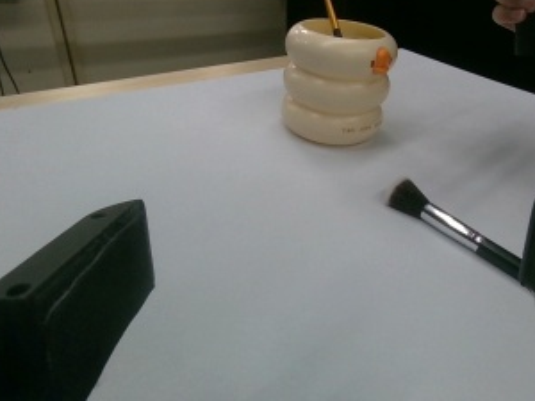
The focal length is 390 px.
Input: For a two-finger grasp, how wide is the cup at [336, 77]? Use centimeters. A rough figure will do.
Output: 10 cm
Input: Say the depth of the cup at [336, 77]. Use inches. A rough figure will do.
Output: 13 in
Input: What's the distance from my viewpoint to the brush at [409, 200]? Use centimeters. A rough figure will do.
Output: 28 cm
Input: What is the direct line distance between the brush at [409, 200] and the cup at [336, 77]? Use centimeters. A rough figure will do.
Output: 12 cm
